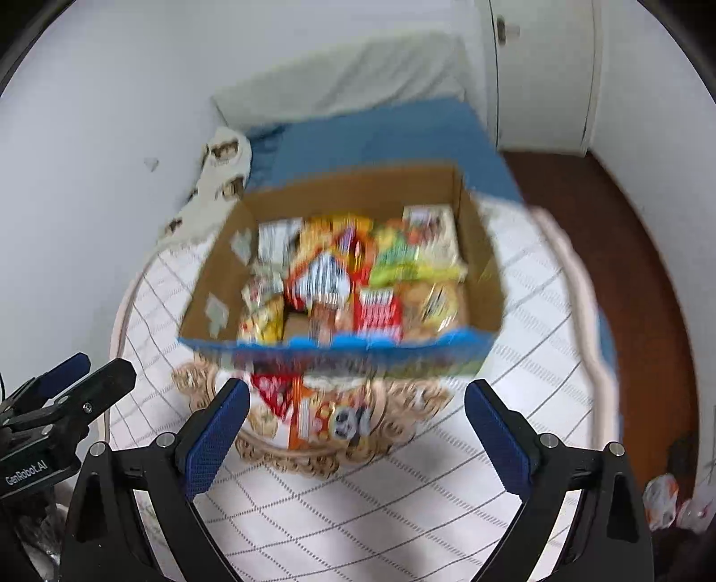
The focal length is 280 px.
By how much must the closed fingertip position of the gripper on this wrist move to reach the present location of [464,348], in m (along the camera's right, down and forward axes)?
(0.086, 0.000, 0.081)

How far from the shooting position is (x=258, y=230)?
1.432 feet

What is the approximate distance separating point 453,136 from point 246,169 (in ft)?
3.38

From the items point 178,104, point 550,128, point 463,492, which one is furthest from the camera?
point 550,128

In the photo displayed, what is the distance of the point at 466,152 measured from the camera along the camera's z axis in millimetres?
968

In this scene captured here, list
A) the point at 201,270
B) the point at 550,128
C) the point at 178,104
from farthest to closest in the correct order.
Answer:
the point at 550,128 > the point at 178,104 > the point at 201,270

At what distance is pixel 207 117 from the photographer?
1.24 m

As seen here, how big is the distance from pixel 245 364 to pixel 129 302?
0.38 m

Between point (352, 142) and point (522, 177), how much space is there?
3.500ft

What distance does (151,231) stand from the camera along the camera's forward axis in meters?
0.97

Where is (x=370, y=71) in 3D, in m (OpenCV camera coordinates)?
(0.078, -1.274, 1.132)

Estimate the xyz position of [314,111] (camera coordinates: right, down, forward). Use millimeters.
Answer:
(-251, -1150, 1362)

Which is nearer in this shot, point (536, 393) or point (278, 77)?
point (536, 393)

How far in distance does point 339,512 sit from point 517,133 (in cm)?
211.7

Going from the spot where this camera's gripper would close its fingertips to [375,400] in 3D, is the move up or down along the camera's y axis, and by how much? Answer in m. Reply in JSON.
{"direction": "down", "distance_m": 0.075}

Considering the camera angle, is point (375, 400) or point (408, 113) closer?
point (375, 400)

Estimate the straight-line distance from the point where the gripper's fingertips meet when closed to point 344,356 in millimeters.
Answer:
115

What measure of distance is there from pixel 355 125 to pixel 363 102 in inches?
9.35

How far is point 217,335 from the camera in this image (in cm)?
33.6

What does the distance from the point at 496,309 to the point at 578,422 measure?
0.20 m

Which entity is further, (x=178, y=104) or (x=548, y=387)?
(x=178, y=104)

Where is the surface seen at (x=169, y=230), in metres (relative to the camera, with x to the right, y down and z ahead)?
(-0.860, -0.334, 1.035)

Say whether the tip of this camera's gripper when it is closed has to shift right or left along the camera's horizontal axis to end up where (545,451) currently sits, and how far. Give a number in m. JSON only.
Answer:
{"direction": "right", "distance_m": 0.055}

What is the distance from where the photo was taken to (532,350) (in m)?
0.28

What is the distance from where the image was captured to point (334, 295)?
34.9cm

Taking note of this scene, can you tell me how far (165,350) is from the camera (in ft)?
1.24

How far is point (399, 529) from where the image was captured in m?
0.23
